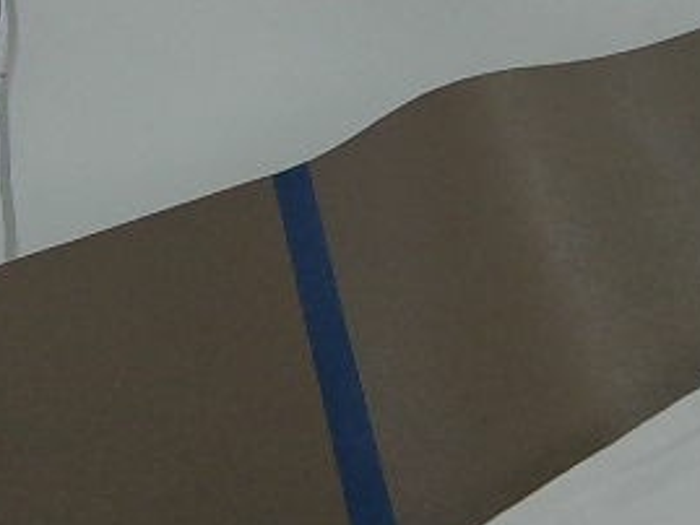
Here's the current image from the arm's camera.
- farther of the point at (464, 29) and the point at (513, 279): point at (464, 29)
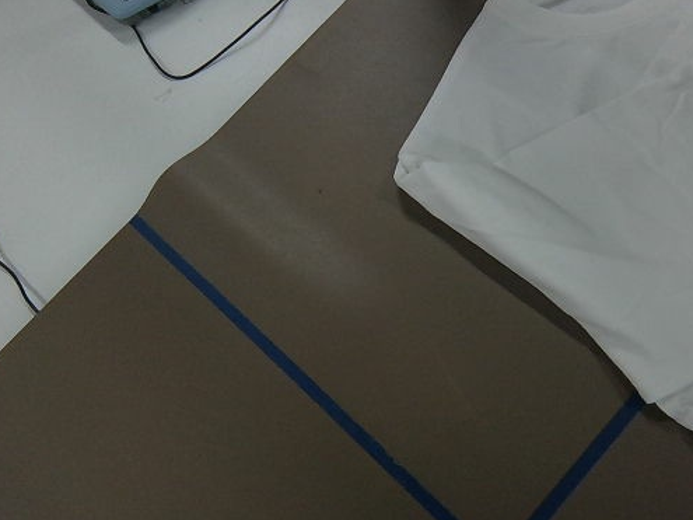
- farther of the point at (552, 445) and the point at (245, 325): point at (245, 325)
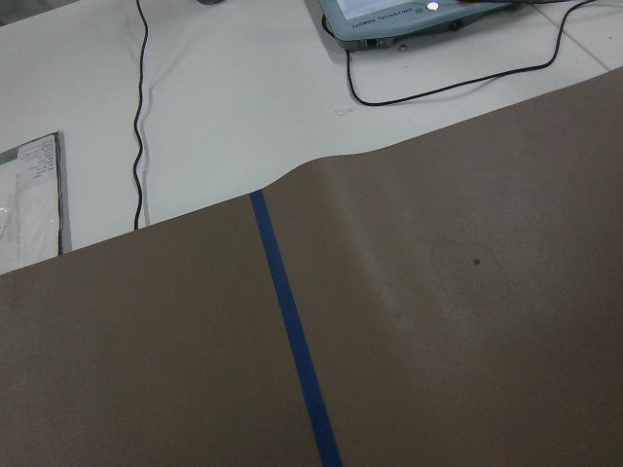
- farther of the point at (158, 142) and the point at (91, 451): point at (158, 142)
